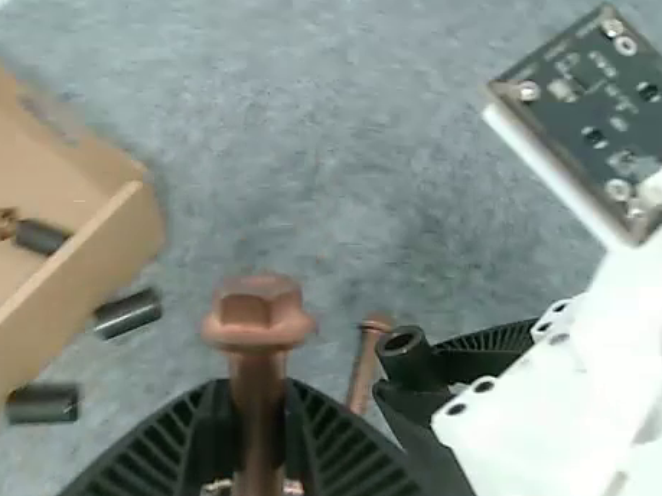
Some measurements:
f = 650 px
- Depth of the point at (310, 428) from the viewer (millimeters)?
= 112
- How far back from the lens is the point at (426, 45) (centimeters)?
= 46
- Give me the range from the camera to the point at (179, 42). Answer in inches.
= 18
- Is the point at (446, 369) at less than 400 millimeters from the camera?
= yes
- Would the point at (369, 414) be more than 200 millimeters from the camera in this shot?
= yes
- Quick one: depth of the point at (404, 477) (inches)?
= 4
